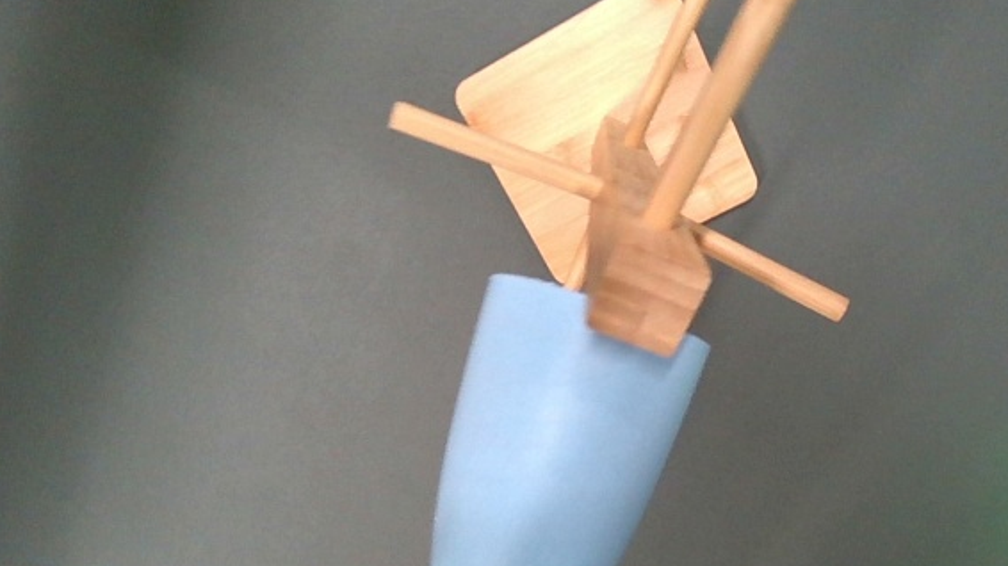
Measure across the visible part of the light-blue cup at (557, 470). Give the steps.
True size ≈ 6.6 cm
Edge pixels: (450, 430), (645, 503)
Size in the image = √((645 - 450)² + (503 - 430)²) = 208 px
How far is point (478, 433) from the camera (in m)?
0.212
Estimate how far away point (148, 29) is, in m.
0.464
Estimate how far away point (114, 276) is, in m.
0.539
